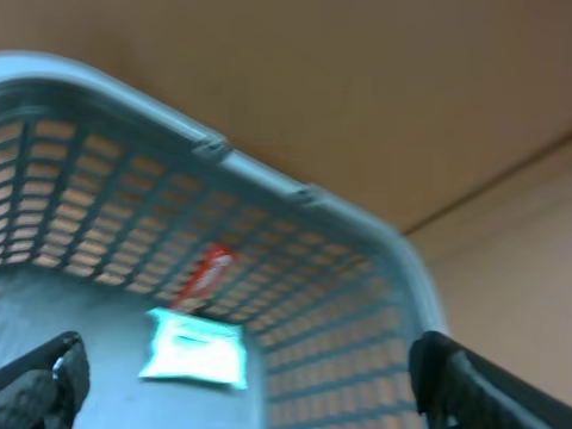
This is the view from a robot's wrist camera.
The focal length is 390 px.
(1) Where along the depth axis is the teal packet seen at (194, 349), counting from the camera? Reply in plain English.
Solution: I'd estimate 44.8 cm.
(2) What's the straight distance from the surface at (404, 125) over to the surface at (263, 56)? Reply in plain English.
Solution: Approximately 20.4 cm.
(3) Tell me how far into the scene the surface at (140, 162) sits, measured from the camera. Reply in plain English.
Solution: Its depth is about 30.2 cm.
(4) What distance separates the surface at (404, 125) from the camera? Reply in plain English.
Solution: I'd say 49.3 cm.
